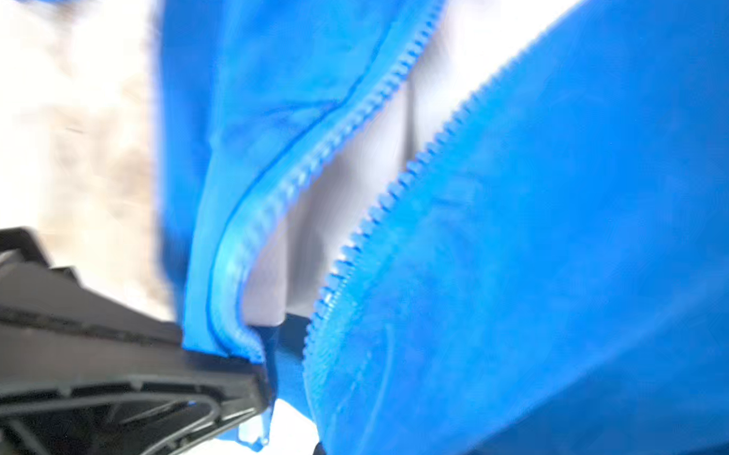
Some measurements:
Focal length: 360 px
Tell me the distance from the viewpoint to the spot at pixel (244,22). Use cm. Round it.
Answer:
11cm
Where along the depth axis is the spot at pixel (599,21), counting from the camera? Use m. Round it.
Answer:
0.11m
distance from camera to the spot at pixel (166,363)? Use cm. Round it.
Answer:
9cm
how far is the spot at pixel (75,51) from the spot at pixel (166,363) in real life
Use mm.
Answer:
255mm
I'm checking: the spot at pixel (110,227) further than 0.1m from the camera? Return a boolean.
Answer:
true
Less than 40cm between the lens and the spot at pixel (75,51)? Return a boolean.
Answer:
true
